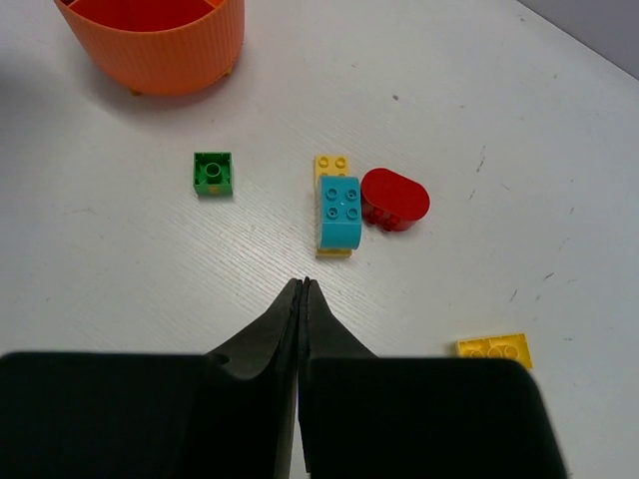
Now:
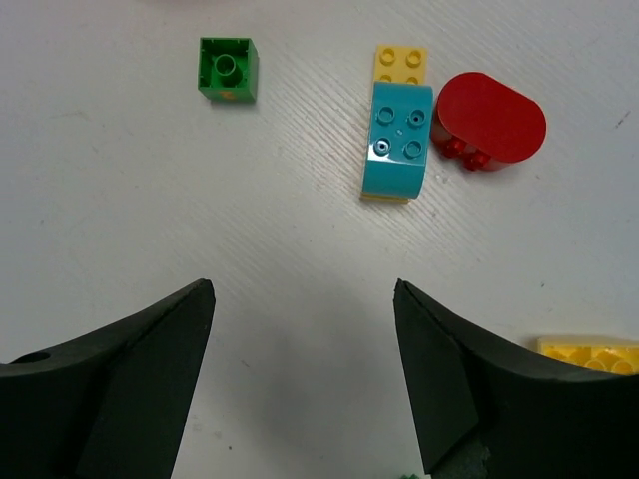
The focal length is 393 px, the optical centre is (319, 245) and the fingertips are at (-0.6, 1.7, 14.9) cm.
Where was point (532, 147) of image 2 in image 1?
[424, 209]
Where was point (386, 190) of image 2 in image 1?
[337, 244]
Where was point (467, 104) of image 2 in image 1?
[380, 186]
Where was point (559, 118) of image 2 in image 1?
[436, 195]
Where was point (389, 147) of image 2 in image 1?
[337, 213]
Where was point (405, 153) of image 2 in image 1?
[348, 216]
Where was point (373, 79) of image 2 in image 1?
[316, 176]
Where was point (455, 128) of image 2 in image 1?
[375, 201]
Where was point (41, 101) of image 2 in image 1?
[54, 202]
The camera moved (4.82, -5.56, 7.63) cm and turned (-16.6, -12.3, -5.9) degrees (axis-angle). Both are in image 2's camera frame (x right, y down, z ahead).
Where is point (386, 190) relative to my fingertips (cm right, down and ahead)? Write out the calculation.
In image 1: (337, 244)
Lens distortion: small
Without the rotation = (337, 244) rotated by (16.6, 12.3, 5.9) degrees = (433, 131)
Disparity in y = 131 − 190 = -59 px
Pixels from centre = 131 − 245 = -114 px
Depth = (focal length × move down − pixels from centre × move ahead) / disparity = (393 × (-5.56) − (-114) × 7.63) / (-59) = (-2185.08 − (-869.82)) / (-59) = -1315.26 / (-59) = 22.3 cm
Right of the camera = (x − centre x) × depth / focal length = (386 − 319) × 22.3 / 393 = 3.8 cm
Down from the camera = (y − centre y) × depth / focal length = (190 − 245) × 22.3 / 393 = -3.1 cm
Offset = (right, down, depth) − fingertips = (3.8, -3.1, 22.3) − (-0.6, 1.7, 14.9) = (4.4, -4.8, 7.4) cm
Is that point where the fingertips would close? no
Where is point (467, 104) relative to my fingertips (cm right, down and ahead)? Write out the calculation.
In image 1: (380, 186)
Lens distortion: small
Without the rotation = (380, 186) rotated by (16.6, 12.3, 5.9) degrees = (495, 65)
Disparity in y = 65 − 104 = -39 px
Pixels from centre = 65 − 245 = -180 px
Depth = (focal length × move down − pixels from centre × move ahead) / disparity = (393 × (-5.56) − (-180) × 7.63) / (-39) = (-2185.08 − (-1373.4)) / (-39) = -811.68 / (-39) = 20.8 cm
Right of the camera = (x − centre x) × depth / focal length = (467 − 319) × 20.8 / 393 = 7.8 cm
Down from the camera = (y − centre y) × depth / focal length = (104 − 245) × 20.8 / 393 = -7.5 cm
Offset = (right, down, depth) − fingertips = (7.8, -7.5, 20.8) − (-0.6, 1.7, 14.9) = (8.4, -9.2, 5.9) cm
Is that point where the fingertips would close? no
